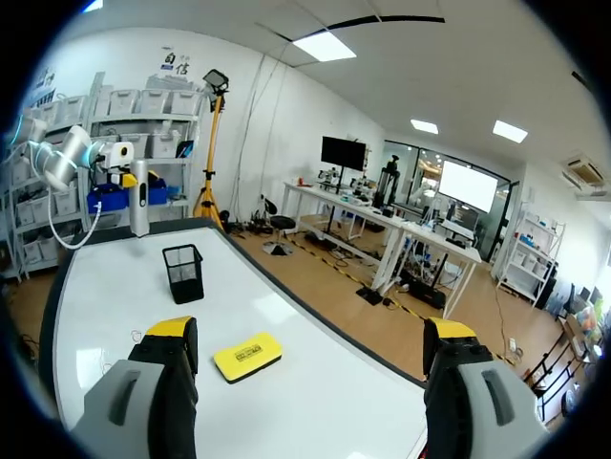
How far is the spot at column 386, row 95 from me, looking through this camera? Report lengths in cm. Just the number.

274.7

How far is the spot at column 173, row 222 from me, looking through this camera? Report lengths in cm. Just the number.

68.8

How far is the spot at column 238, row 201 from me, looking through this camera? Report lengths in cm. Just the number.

272.4

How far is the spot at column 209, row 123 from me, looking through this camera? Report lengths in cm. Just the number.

198.6

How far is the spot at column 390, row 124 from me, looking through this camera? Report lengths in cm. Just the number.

441.9

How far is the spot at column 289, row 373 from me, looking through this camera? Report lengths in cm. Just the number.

26.7

